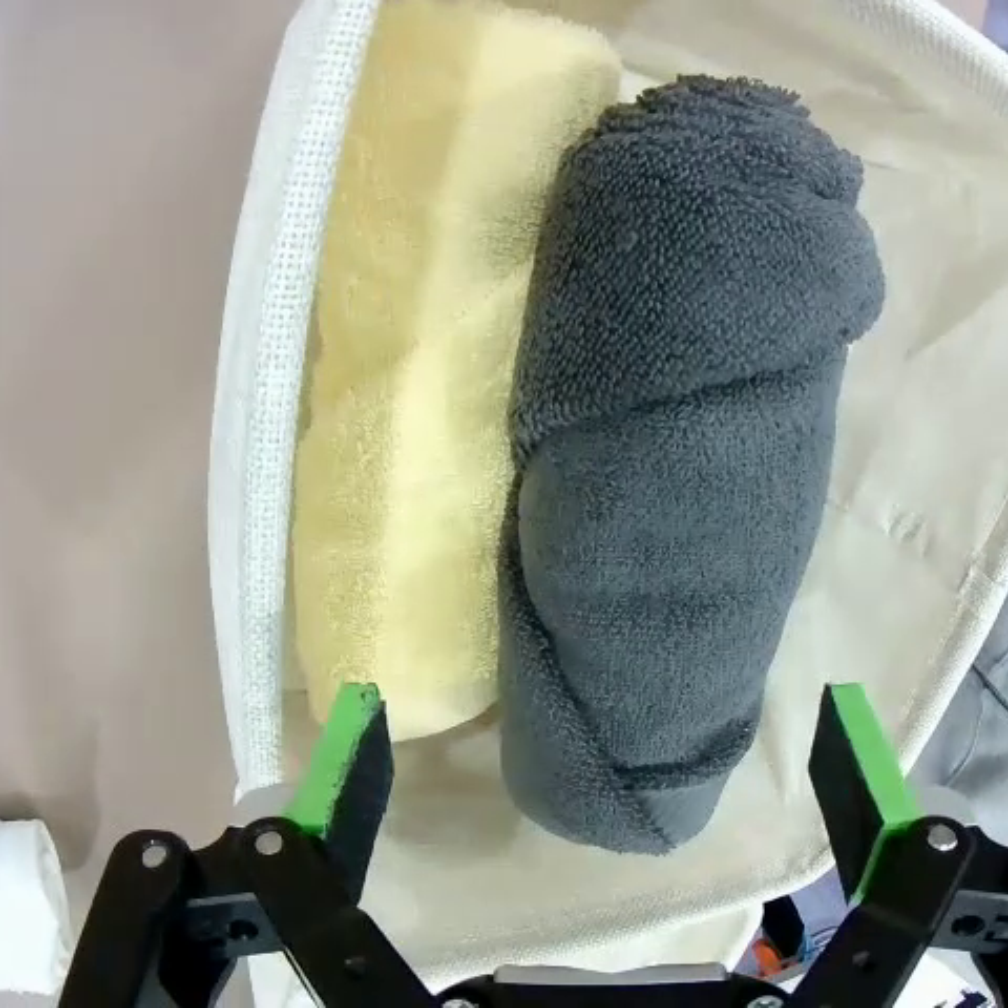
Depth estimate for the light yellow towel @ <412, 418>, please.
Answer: 0.177 m
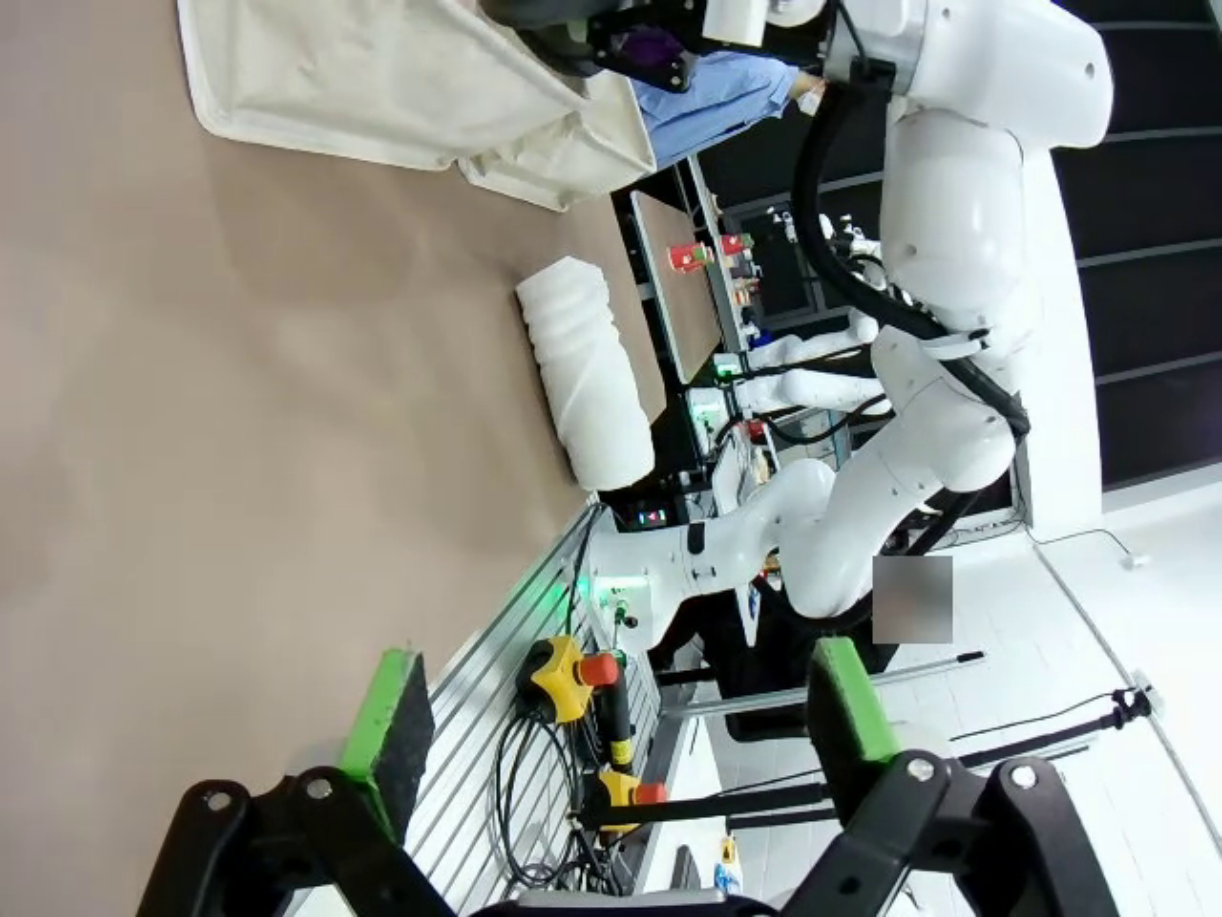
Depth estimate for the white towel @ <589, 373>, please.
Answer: 0.607 m
